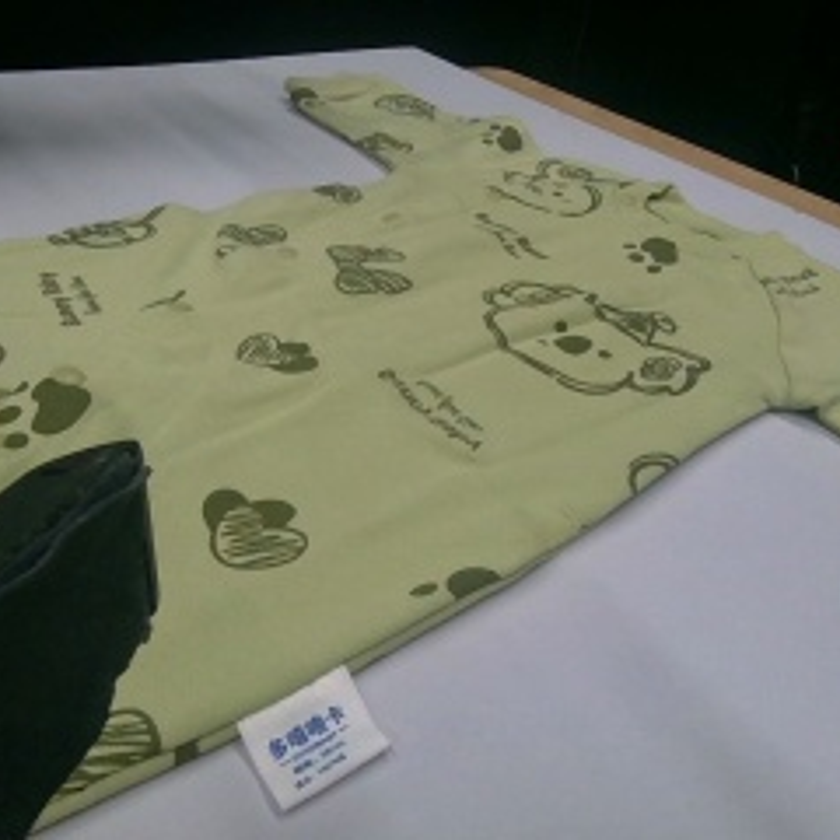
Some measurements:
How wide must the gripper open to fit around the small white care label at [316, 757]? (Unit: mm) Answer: The real-world width of the small white care label at [316, 757] is close to 25mm.
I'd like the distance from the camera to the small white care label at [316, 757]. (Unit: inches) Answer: The camera sees the small white care label at [316, 757] at a depth of 6.1in.
